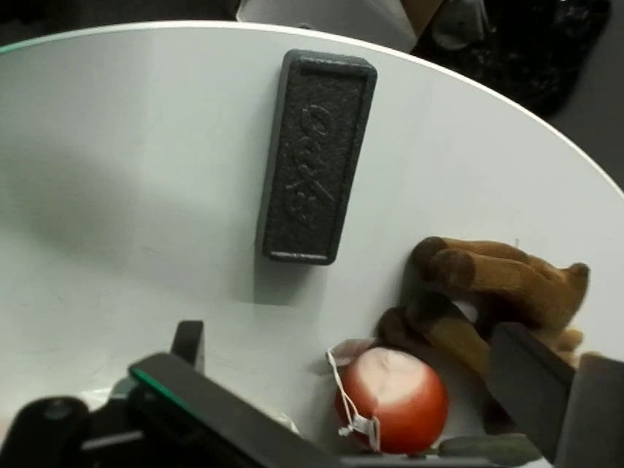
how long the eraser is (centimeters)? Roughly is fine. Leave out the unit.
13
Wider than 3 cm? I mean the eraser.
Yes
what depth is the radish at
Report lengths in centimeters. Roughly is fine. Leave out the unit.
37
